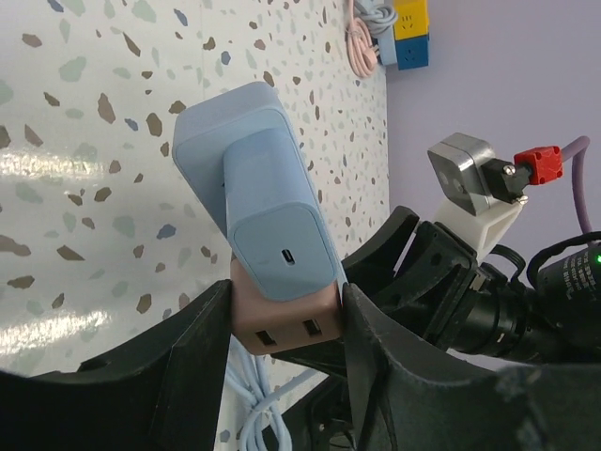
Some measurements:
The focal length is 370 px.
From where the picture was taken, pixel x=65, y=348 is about 0.24 m away.
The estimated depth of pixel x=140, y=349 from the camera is 0.08 m.
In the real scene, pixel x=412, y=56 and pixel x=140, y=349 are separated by 0.76 m, point to point.
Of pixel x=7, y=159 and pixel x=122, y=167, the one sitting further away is pixel x=122, y=167.
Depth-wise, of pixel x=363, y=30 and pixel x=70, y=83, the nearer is pixel x=70, y=83.
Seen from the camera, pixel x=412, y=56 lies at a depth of 0.71 m.
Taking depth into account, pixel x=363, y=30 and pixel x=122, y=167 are 0.53 m apart.
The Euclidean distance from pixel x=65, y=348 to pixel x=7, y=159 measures 0.12 m.
